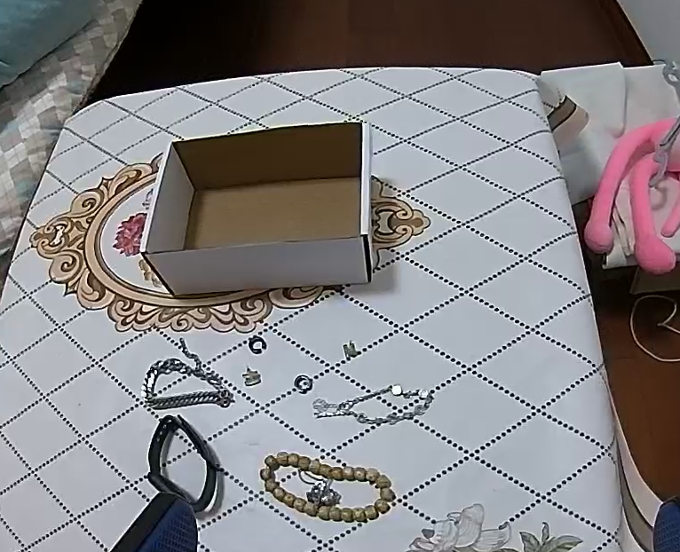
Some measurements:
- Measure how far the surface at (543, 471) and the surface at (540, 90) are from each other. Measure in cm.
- Straight line: 44.0 centimetres.
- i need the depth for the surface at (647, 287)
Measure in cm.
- It's roughly 79.7 centimetres from the lens.
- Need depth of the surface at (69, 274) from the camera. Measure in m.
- 0.502 metres from the camera.
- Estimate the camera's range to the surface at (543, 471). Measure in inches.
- Around 14.4 inches.
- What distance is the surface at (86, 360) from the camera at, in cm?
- Close to 45.3 centimetres.
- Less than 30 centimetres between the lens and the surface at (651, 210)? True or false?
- False.
